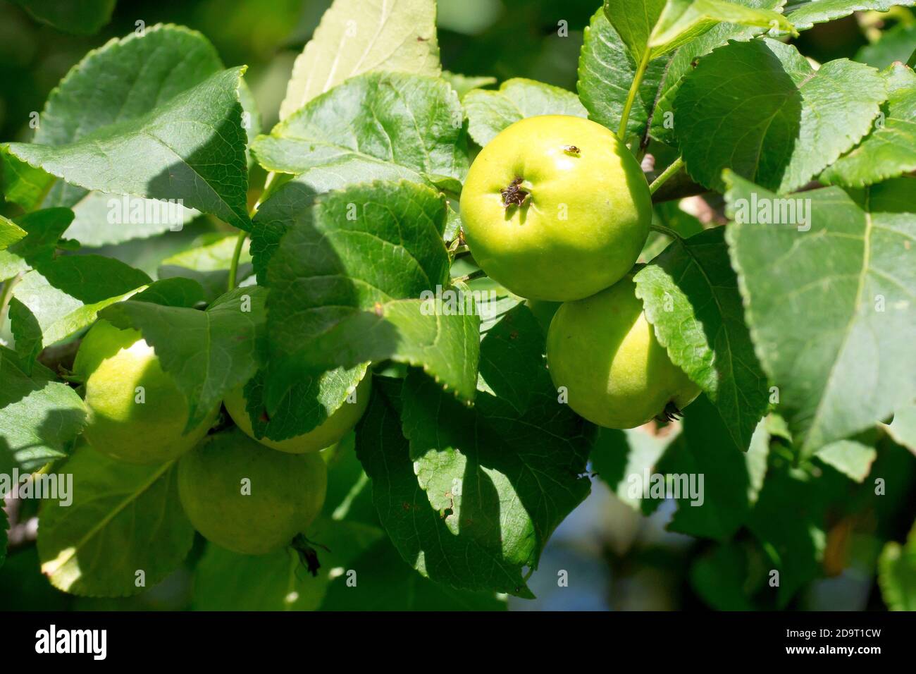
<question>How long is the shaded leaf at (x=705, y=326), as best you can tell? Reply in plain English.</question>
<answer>Based on the photo, the length of the shaded leaf at (x=705, y=326) is estimated at 2.6in.</answer>
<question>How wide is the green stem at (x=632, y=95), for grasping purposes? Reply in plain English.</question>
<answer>A grasp on the green stem at (x=632, y=95) requires a jaw opening of about 0.1in.</answer>
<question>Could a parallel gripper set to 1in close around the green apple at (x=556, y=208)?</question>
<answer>no</answer>
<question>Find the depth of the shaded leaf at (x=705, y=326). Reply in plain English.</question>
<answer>The z-distance from the camera to the shaded leaf at (x=705, y=326) is 15.8in.</answer>
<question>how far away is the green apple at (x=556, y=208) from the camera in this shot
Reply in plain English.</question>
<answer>The photo places the green apple at (x=556, y=208) at a depth of 15.5in.</answer>
